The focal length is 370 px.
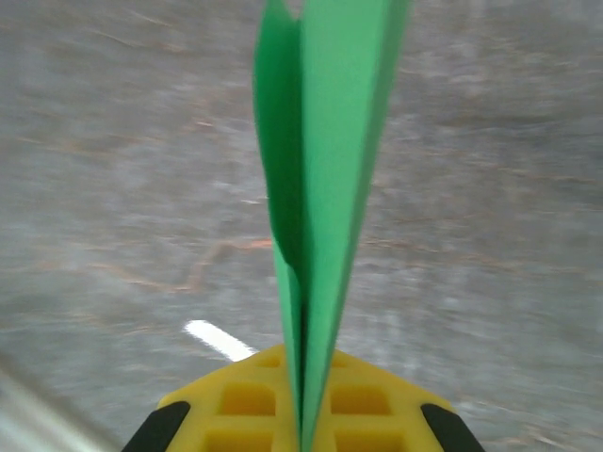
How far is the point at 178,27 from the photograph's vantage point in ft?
0.949

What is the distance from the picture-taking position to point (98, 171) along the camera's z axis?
29.8cm

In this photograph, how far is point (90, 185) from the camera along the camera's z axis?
29.9 centimetres

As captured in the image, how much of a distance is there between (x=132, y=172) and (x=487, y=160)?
25.5 cm

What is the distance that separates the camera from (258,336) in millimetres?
248

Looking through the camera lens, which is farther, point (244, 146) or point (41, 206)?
point (41, 206)

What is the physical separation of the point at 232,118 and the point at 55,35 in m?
0.201

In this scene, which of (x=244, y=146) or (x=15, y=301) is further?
(x=15, y=301)

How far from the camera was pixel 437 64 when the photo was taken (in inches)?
9.12

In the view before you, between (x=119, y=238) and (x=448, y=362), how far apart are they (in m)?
0.250

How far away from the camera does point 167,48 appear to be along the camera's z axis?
0.953 feet

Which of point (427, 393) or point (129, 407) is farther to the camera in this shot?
point (129, 407)

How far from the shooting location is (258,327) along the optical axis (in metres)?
0.248

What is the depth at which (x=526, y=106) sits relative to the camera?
215 millimetres

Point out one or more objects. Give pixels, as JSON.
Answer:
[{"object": "folded paper", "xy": [320, 169]}]

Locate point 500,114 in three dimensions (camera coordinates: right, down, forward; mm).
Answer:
(117, -65, 219)

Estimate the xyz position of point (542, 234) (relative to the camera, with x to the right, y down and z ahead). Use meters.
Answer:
(0.134, 0.006, 0.207)

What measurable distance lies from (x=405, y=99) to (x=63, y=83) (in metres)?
0.290
